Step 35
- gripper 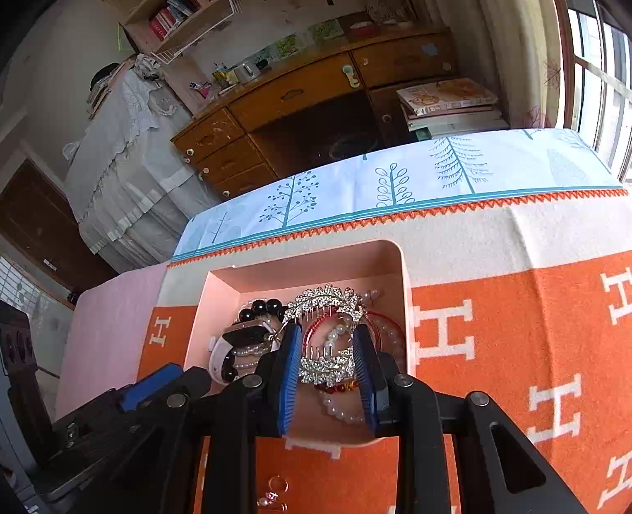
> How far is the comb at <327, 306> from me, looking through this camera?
That's 17.6 centimeters.
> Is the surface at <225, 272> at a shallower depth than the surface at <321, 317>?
nope
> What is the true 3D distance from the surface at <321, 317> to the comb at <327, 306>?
1.0 centimeters
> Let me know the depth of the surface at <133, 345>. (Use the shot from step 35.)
The camera is 54.3 centimeters from the surface at <133, 345>.
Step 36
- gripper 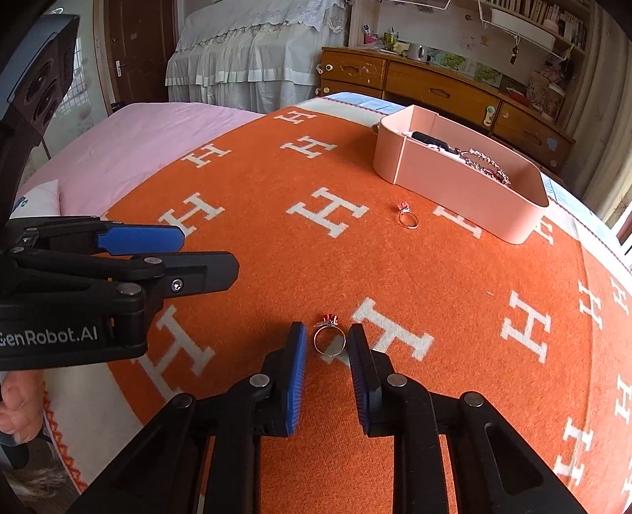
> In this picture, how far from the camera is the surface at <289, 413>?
Roughly 6.5 centimeters from the viewpoint.
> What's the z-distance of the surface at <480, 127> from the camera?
It's roughly 76.7 centimeters from the lens.
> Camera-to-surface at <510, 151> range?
It's roughly 21.4 centimeters from the lens.
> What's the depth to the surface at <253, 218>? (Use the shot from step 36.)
Looks like 18.4 centimeters.
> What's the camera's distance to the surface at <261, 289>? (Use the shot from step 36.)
Maybe 14.5 centimeters.
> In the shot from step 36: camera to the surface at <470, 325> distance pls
It's about 12.8 centimeters away.
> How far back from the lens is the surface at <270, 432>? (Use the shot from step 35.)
I'd say 6.4 centimeters.
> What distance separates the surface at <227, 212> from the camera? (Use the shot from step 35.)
Estimated at 38.1 centimeters.
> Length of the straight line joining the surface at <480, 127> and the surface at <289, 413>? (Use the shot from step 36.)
It comes to 112.4 centimeters.
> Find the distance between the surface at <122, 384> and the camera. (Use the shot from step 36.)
The depth is 10.1 centimeters.
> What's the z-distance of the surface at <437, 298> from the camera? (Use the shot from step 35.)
Looks like 16.9 centimeters.
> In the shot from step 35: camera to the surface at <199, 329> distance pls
20.2 centimeters.
